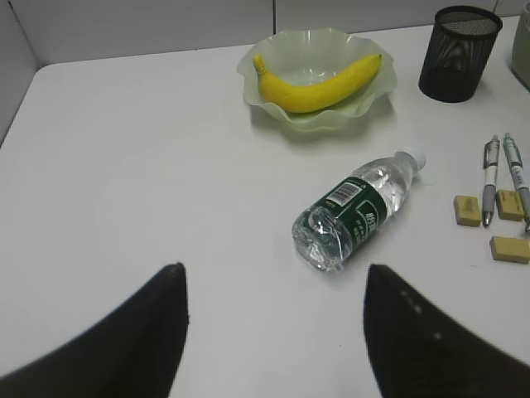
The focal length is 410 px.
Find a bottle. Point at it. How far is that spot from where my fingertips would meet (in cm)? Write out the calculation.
Where the fingertips would meet: at (274, 304), depth ≈ 12.0 cm
Bottle: at (356, 211), depth ≈ 37.6 cm
Forward = object depth - fingertip depth = 37.6 - 12.0 = 25.6 cm
Right of the fingertips ≈ 8.1 cm
Down from the fingertips ≈ -0.9 cm
Straight-line distance = sqrt(forward^2 + right^2 + down^2) = sqrt(25.6^2 + 8.1^2 + (-0.9)^2) = 26.9 cm
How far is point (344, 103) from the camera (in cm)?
57.0
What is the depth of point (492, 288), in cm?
37.8
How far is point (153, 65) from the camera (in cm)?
67.0
